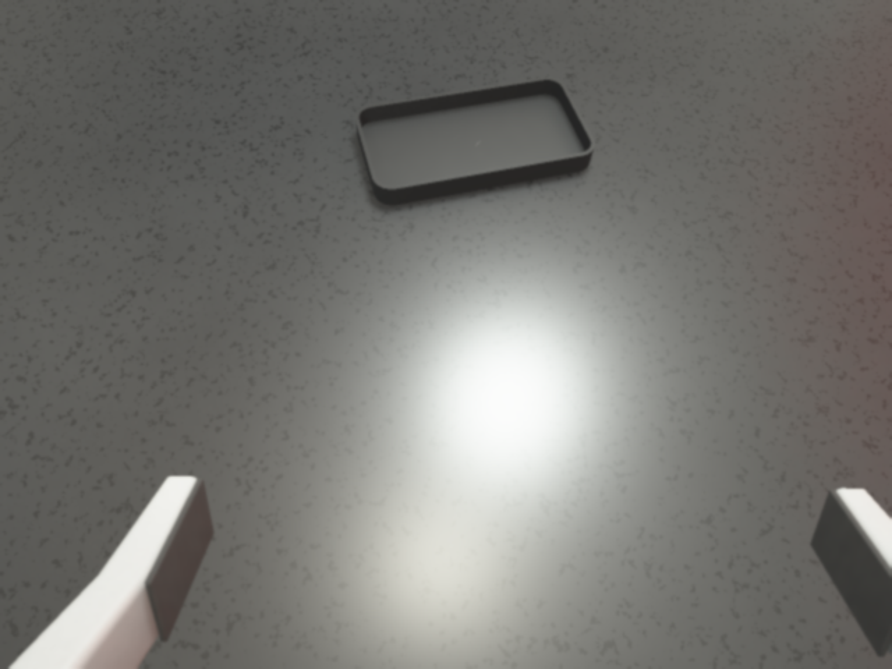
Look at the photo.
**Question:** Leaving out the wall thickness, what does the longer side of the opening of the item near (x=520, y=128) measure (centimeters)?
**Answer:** around 10.2cm

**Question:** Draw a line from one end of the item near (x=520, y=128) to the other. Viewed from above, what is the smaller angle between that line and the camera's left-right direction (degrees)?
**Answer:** around 15 deg

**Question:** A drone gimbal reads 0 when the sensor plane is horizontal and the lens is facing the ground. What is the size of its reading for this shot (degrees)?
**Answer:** around 31 deg

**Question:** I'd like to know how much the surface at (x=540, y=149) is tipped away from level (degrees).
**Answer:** around 0 deg

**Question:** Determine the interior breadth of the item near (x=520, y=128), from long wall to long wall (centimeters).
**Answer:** around 5.2cm

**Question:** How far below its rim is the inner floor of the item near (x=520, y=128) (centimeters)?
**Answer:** around 0.9cm

